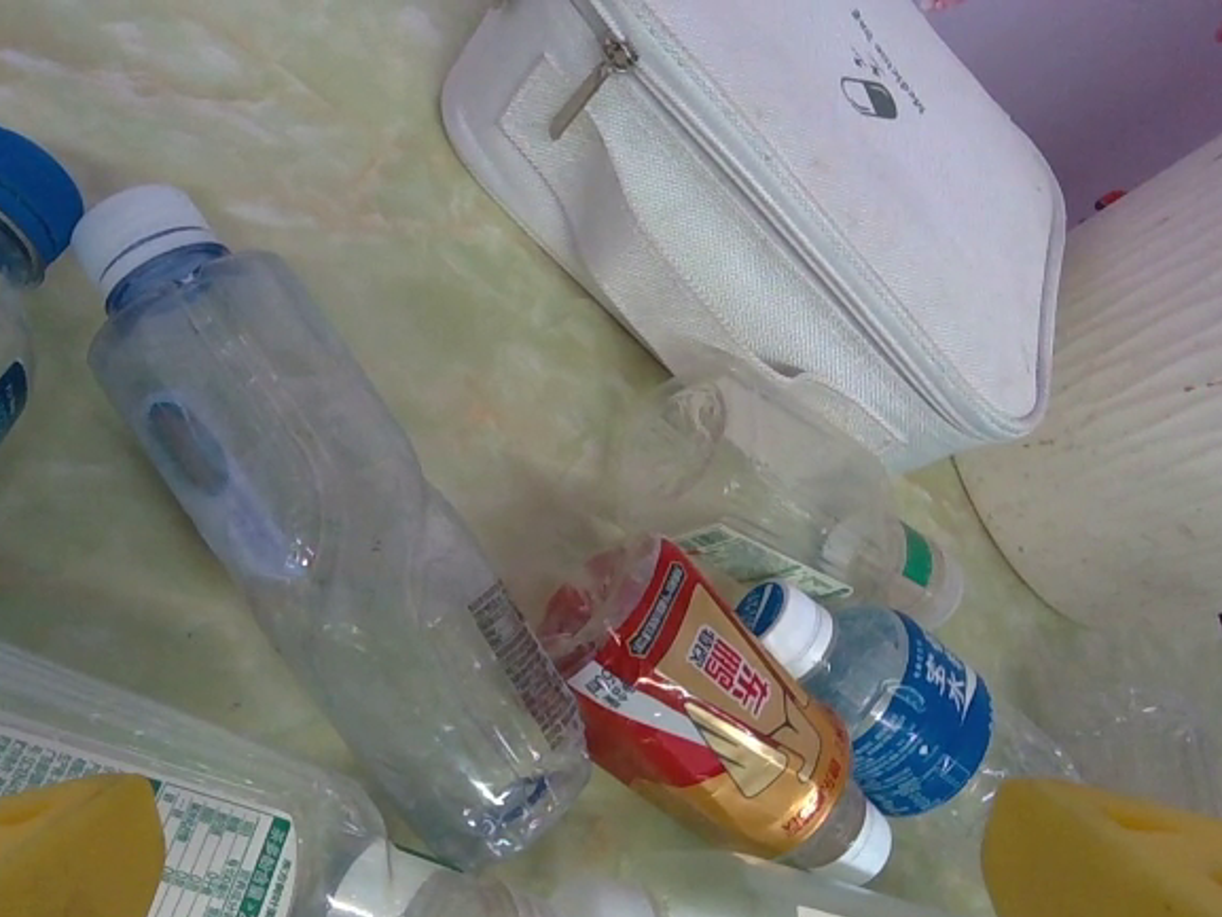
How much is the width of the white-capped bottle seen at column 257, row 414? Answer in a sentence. The white-capped bottle seen at column 257, row 414 is approximately 5.1 cm in width.
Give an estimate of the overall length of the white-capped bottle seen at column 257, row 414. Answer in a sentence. In the real world, the longest dimension of the white-capped bottle seen at column 257, row 414 is about 18.2 cm.
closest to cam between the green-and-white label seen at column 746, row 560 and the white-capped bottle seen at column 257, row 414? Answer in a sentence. Out of the green-and-white label seen at column 746, row 560 and the white-capped bottle seen at column 257, row 414, closest to the camera is the white-capped bottle.
